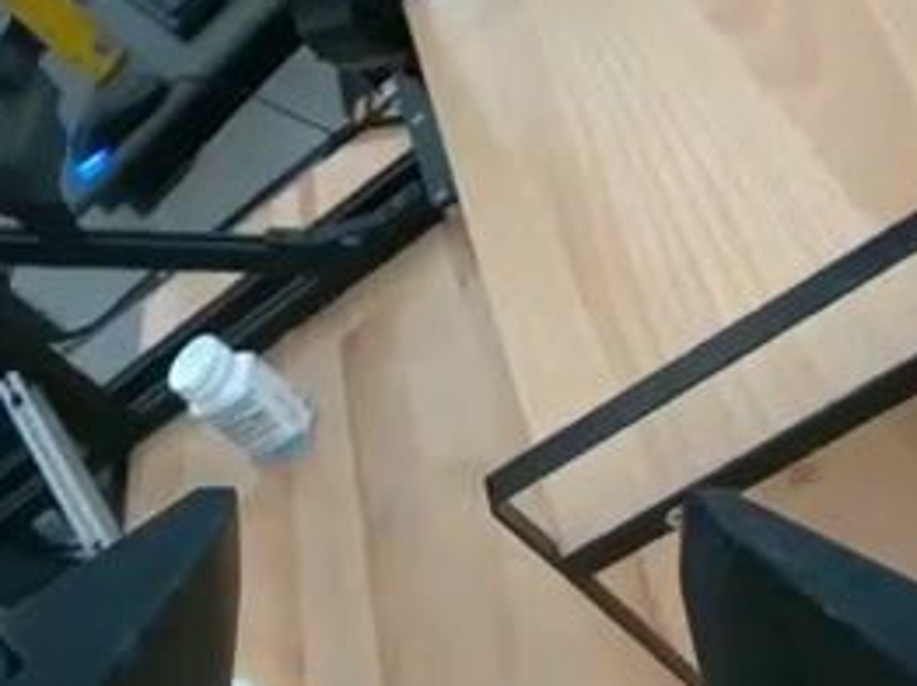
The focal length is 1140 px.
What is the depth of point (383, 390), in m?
0.68
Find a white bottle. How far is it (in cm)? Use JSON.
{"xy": [246, 400], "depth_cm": 67.5}
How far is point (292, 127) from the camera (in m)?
1.01
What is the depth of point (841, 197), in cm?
32.4
